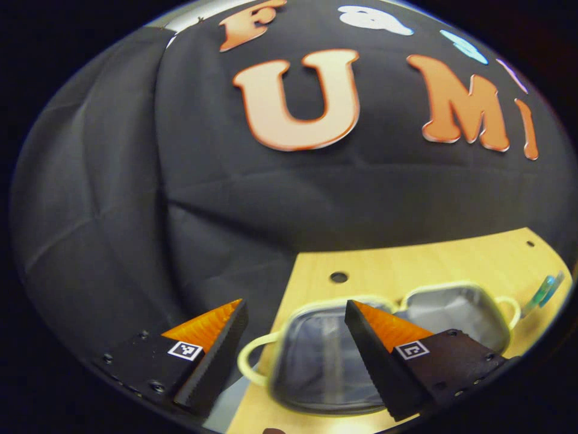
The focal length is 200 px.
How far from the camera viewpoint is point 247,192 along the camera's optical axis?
1.815ft

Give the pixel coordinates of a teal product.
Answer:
[544, 292]

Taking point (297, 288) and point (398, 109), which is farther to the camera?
point (297, 288)

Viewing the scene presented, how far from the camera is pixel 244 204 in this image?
0.573 metres

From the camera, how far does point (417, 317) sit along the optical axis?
0.295m

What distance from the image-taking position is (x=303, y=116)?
41.1 centimetres

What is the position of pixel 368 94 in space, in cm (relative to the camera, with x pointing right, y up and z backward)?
(18.7, 33.6, -34.5)

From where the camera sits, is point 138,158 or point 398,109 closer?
point 398,109

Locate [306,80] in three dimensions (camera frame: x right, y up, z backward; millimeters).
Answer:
(37, 376, -356)

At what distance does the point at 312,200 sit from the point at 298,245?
0.617ft

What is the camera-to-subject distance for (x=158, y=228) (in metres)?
0.532

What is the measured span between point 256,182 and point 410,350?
1.752 ft

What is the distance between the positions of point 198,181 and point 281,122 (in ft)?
1.054

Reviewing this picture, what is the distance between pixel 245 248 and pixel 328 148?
452 mm

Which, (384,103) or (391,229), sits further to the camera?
(391,229)

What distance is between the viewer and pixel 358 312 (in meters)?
0.114

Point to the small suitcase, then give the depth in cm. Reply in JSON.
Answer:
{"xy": [326, 361], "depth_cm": 24.5}

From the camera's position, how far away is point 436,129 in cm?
34.8

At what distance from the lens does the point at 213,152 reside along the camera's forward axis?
1.638 feet
